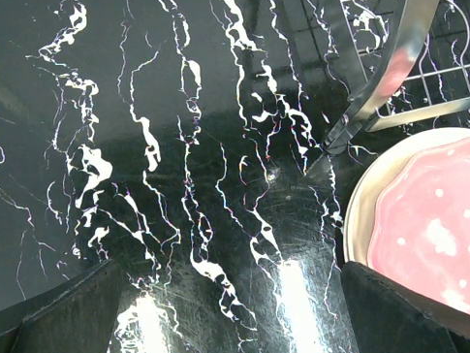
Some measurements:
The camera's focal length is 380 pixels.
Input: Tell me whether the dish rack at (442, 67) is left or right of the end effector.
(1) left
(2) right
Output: (2) right
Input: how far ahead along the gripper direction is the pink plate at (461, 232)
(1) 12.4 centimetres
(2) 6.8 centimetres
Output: (1) 12.4 centimetres
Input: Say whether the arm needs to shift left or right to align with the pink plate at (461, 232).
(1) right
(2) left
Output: (1) right
